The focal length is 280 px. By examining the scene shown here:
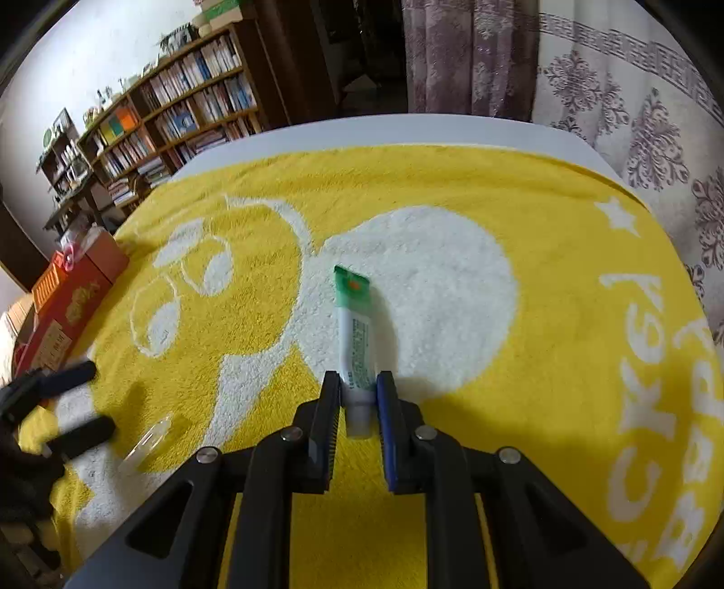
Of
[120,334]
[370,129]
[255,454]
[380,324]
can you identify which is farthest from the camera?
[370,129]

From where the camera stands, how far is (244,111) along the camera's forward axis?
1.088 meters

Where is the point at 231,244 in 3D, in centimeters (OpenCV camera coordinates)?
(-10.9, -5.6, 22.1)

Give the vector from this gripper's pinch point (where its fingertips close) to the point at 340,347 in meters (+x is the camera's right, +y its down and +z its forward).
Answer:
(-0.009, -0.018, 0.002)

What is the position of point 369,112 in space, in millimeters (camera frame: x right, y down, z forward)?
(118, -1843, 2134)

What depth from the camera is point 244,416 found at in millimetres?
132

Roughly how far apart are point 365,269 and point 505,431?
124 millimetres

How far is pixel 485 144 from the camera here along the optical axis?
10.44 inches

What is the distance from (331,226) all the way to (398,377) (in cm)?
12.9

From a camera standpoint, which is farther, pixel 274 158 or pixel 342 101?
pixel 342 101

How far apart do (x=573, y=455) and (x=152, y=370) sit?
10.40 inches

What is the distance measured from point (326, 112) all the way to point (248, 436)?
2.168 metres

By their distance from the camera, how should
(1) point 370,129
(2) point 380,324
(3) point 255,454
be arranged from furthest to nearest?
(1) point 370,129 > (2) point 380,324 > (3) point 255,454

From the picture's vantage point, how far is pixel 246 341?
159 mm

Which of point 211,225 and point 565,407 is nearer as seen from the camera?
point 565,407

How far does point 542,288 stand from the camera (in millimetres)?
143

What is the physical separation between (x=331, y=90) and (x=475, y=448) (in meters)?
2.916

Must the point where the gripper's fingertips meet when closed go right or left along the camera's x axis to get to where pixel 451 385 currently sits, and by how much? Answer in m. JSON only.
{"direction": "right", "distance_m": 0.044}

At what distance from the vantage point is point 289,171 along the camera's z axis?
0.287m

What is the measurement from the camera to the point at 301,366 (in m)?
0.144

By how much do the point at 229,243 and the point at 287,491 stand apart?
0.215m

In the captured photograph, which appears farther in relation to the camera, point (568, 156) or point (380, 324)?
point (568, 156)

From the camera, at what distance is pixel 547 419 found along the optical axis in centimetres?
10.2

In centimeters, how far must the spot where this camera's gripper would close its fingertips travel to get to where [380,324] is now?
3.7

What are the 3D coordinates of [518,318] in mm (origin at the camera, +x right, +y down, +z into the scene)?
(91, 5, 137)

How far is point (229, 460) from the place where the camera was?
6.8 centimetres

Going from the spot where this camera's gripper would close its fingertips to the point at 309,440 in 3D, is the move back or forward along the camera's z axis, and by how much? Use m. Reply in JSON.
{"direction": "back", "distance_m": 0.052}
